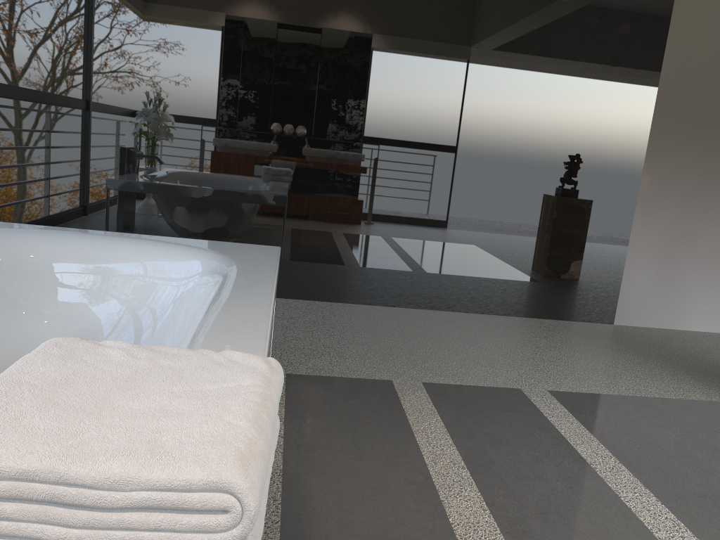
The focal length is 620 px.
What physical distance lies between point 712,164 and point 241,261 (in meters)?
3.13

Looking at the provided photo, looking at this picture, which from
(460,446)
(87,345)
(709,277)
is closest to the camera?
(87,345)

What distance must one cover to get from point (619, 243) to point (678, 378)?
108 centimetres

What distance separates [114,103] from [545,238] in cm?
258

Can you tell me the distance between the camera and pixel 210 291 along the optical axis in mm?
1844

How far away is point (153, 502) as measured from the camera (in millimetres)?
524

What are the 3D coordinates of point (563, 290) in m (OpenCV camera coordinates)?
(1.26, 0.16, 3.85)

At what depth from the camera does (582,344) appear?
340cm

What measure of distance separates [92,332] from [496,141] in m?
2.45

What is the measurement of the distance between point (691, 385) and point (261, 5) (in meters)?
2.89

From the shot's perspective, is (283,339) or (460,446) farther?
(283,339)

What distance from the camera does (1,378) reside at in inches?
25.8

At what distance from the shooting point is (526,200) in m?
3.71

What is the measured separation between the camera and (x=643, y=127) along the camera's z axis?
3.70 m

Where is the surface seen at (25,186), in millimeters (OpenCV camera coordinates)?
(-1829, -422, 3411)

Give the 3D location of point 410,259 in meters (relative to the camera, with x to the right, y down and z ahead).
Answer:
(0.30, -0.02, 3.71)

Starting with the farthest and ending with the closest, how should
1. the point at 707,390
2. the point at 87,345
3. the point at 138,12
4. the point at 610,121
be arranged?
the point at 610,121 → the point at 138,12 → the point at 707,390 → the point at 87,345

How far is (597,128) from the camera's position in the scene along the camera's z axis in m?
3.67

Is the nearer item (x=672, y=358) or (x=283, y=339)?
(x=283, y=339)

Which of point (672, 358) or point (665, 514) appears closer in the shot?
point (665, 514)

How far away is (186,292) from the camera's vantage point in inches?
82.5

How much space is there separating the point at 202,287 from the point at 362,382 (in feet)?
2.63

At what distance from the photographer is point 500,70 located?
140 inches
